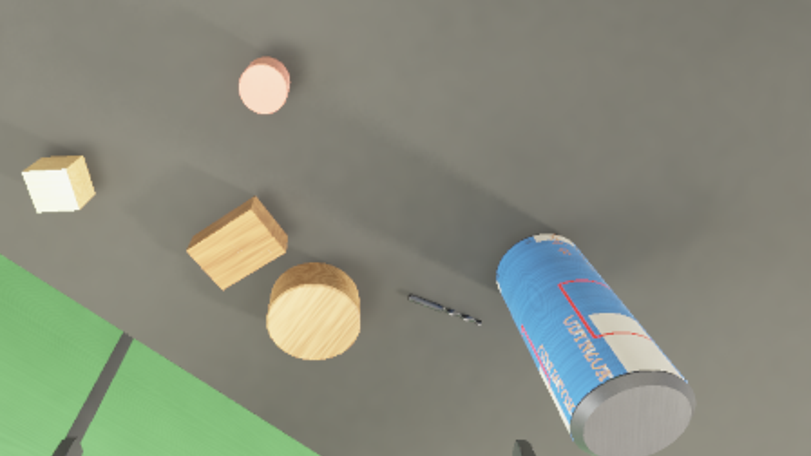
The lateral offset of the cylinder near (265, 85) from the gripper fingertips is 28 millimetres left.
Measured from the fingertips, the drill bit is 235 millimetres away.
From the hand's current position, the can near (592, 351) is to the right.
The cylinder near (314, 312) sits 194 millimetres from the gripper's fingertips.
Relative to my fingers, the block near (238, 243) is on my left.
